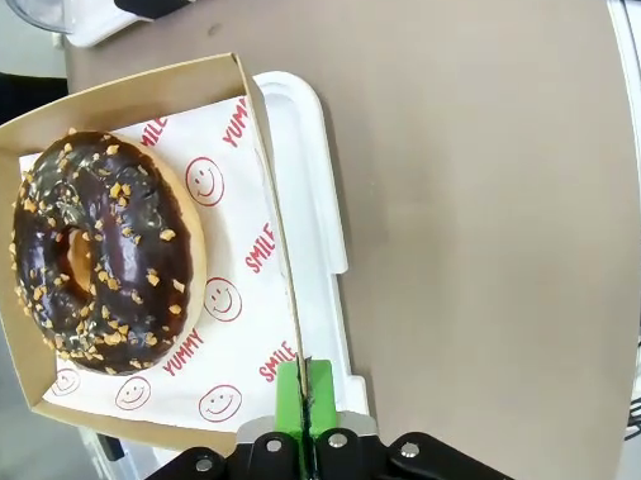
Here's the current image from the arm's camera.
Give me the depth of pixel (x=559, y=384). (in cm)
35.7 cm, roughly.
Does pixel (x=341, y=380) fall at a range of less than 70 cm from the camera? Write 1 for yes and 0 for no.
1
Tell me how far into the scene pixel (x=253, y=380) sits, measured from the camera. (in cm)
Roughly 17.5 cm.
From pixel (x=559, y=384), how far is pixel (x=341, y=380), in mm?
I'd say 204 mm.
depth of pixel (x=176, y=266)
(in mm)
Approximately 153 mm.
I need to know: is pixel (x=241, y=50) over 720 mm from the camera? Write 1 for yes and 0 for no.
0
